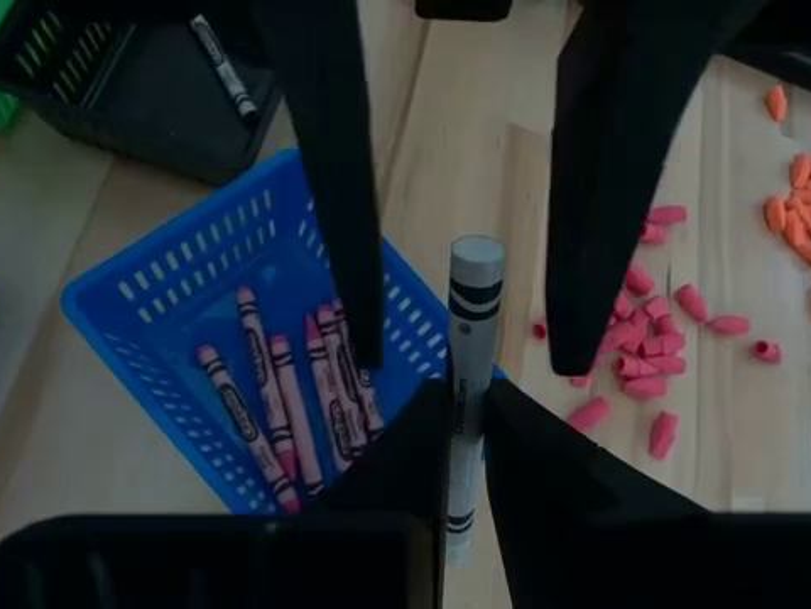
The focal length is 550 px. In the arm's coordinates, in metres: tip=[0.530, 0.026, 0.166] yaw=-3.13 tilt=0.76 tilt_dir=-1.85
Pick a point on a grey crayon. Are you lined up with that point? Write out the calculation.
Grey crayon: pixel (473, 313)
Where the gripper would land, going straight down: (469, 400)
Error right in the picture ≈ -0.007 m
Error up in the picture ≈ 0.010 m
Picture right, in the arm's axes = (cos(yaw), sin(yaw)) = (cos(-3.13), sin(-3.13)) = (-1.000, -0.012)
Picture up, in the arm's axes = (-sin(yaw), cos(yaw)) = (0.012, -1.000)
Move = error right × picture right + error up × picture up = -0.007 × (-1.000, -0.012) + 0.010 × (0.012, -1.000) = (0.007, -0.010) m
Target = tip + move = (0.530, 0.026) + (0.007, -0.010) = (0.537, 0.016) m
Length of the move = √(0.007² + (-0.010)²) = 0.012 m
Lined up (within 0.02 m)? 0.012 < 0.02, so yes
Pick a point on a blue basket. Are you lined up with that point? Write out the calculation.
Blue basket: pixel (142, 295)
Where the gripper would land, going straight down: (469, 400)
Error right in the picture ≈ -0.093 m
Error up in the picture ≈ 0.064 m
Picture right, in the arm's axes = (cos(yaw), sin(yaw)) = (cos(-3.13), sin(-3.13)) = (-1.000, -0.012)
Picture up, in the arm's axes = (-sin(yaw), cos(yaw)) = (0.012, -1.000)
Move = error right × picture right + error up × picture up = -0.093 × (-1.000, -0.012) + 0.064 × (0.012, -1.000) = (0.094, -0.063) m
Target = tip + move = (0.530, 0.026) + (0.094, -0.063) = (0.624, -0.037) m
Length of the move = √(0.094² + (-0.063)²) = 0.113 m
Lined up (within 0.02 m)? 0.113 ≥ 0.02, so no
